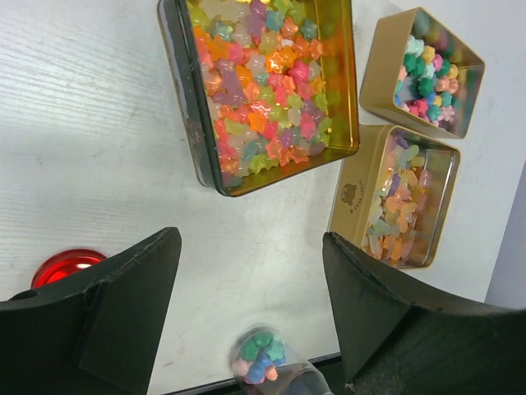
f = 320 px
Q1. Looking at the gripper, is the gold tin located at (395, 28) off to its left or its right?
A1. right

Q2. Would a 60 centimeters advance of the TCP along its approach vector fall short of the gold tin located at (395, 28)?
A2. No.

